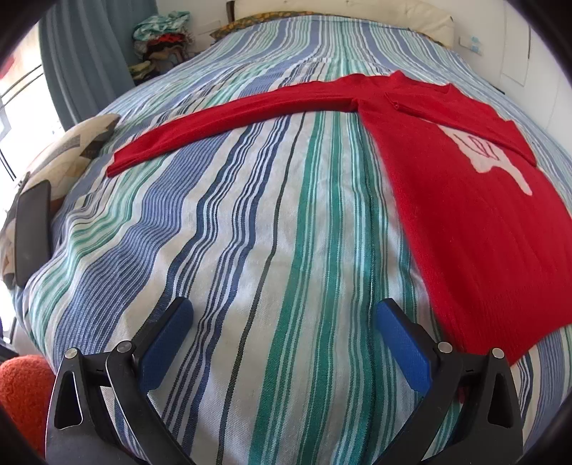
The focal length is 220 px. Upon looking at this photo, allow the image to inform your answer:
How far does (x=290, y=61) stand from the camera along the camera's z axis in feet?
1.523

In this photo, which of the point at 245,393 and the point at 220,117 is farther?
the point at 220,117

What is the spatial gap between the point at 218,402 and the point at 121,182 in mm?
240

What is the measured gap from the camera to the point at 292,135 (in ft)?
0.638

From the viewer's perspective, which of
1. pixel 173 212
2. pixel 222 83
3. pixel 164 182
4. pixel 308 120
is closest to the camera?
pixel 173 212

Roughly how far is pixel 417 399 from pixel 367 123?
234 mm

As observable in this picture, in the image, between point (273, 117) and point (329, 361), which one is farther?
point (273, 117)

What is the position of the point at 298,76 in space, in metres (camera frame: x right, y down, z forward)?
(0.028, -0.312, 0.345)

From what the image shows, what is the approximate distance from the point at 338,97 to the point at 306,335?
0.263 meters

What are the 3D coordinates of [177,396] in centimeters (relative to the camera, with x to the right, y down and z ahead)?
(-4.8, 7.2, 7.3)

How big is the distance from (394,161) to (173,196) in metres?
0.180

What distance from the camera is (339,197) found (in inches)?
5.61

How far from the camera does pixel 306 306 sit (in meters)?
0.103

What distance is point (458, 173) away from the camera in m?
0.148

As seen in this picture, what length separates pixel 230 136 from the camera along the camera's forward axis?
0.685 ft

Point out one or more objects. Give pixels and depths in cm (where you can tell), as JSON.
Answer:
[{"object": "red sweater", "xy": [465, 200], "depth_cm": 12.8}, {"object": "patterned pillow", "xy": [72, 150]}, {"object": "striped bedspread", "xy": [250, 233], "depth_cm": 13.4}]

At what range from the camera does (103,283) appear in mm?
107

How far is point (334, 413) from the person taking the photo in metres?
0.069
